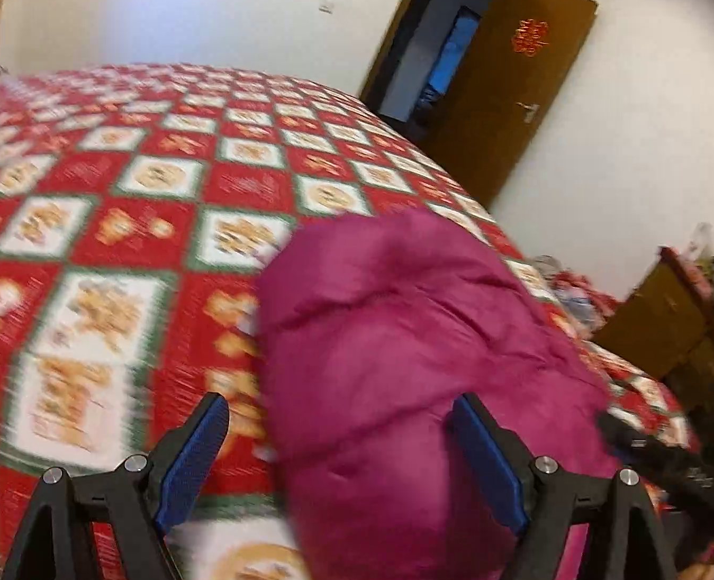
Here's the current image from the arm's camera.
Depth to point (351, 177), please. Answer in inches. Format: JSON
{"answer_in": 18.5}
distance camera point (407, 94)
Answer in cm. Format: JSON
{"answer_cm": 352.8}
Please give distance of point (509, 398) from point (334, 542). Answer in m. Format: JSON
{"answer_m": 0.092}
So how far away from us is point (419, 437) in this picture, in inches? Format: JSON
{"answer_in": 4.1}
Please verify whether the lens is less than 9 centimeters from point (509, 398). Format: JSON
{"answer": false}
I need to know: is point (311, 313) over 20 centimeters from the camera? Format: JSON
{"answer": false}
